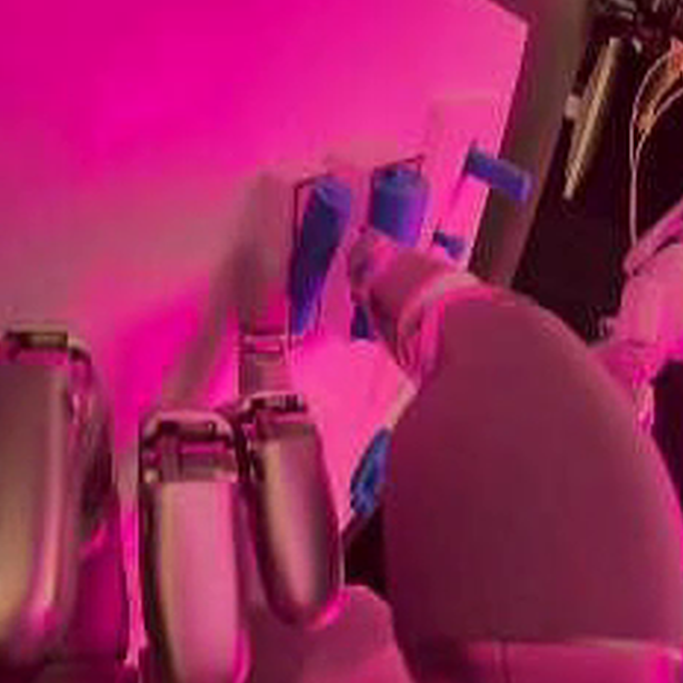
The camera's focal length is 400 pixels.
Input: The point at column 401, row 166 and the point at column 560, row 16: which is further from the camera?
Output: the point at column 560, row 16
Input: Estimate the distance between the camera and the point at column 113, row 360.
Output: about 10.1 cm
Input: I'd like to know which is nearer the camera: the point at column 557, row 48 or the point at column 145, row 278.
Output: the point at column 145, row 278
